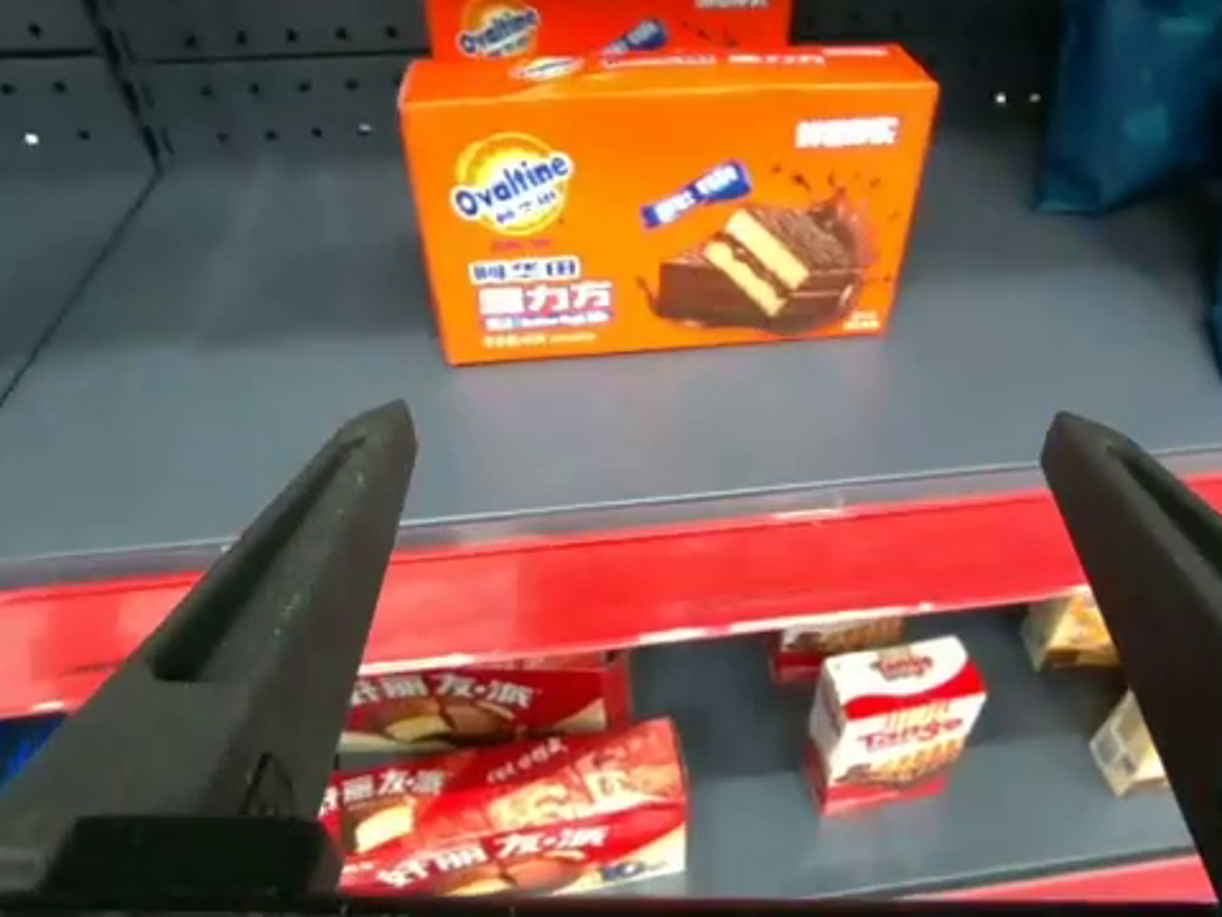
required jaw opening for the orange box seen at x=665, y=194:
10.3 cm
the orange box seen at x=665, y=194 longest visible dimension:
17.5 cm
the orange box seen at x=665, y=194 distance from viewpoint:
28.8 cm
